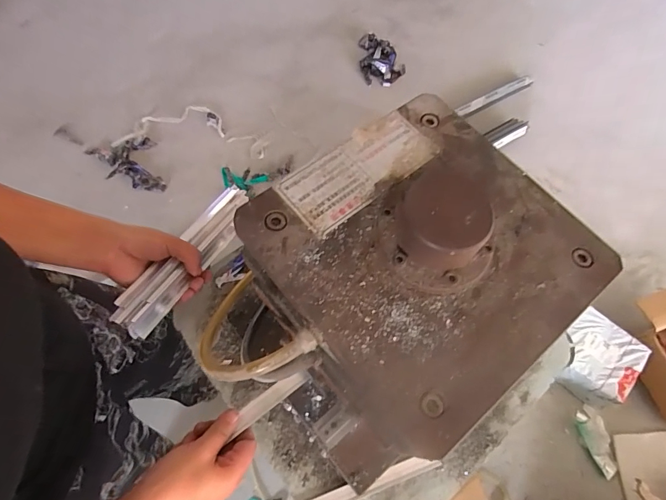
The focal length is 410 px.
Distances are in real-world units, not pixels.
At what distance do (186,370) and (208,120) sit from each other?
1.27 metres

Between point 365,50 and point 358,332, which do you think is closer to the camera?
point 358,332

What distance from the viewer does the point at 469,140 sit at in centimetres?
36.3

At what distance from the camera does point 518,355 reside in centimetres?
28.4

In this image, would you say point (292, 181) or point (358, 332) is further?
point (292, 181)

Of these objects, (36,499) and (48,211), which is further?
(48,211)

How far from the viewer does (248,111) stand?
6.092 ft

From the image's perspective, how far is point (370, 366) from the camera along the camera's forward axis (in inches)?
10.71

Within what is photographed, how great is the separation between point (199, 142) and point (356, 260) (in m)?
1.57

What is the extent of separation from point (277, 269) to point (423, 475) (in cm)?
35.4

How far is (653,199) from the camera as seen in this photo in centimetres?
169.2

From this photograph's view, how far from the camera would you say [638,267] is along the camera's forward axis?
154.8 centimetres

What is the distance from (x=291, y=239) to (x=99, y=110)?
1935mm

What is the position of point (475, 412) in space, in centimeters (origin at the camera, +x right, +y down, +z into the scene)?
(9.2, 10.5, 26.4)

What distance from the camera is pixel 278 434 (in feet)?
1.63

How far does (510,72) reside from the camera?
2124 mm

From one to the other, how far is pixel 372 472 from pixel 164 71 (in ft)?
7.13

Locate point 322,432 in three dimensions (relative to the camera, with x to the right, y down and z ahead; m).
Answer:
(-0.010, 0.182, 0.406)

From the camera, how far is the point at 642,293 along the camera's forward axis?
1526mm

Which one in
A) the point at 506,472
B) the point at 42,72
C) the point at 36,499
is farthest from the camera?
the point at 42,72

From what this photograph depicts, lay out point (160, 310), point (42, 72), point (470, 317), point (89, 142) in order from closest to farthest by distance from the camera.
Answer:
point (470, 317), point (160, 310), point (89, 142), point (42, 72)

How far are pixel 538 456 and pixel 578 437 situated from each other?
153 mm

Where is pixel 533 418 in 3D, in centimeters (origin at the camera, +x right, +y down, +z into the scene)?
(66.6, 56.1, 135.3)
